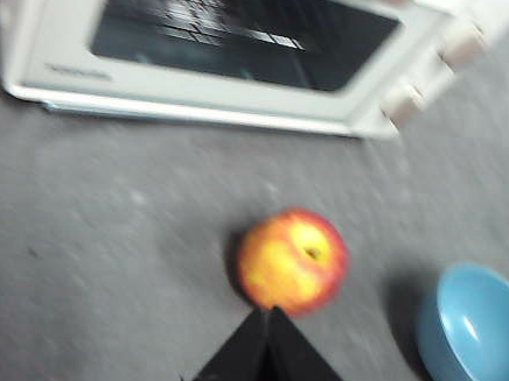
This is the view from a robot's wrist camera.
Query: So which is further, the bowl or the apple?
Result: The bowl lies farther out.
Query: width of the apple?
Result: I'd put it at 3 in.
